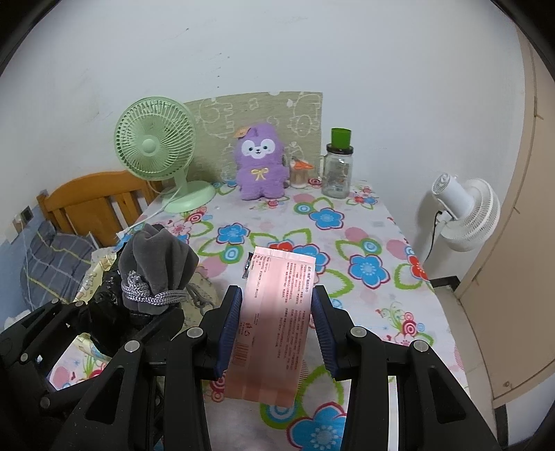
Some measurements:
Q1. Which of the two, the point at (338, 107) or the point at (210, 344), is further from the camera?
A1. point at (338, 107)

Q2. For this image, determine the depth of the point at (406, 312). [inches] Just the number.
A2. 11.3

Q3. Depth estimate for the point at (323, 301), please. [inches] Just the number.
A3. 4.0

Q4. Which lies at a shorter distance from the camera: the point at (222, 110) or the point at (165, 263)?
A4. point at (165, 263)

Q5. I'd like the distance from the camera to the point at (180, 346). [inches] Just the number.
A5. 2.7

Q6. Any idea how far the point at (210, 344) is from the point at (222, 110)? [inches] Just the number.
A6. 25.8

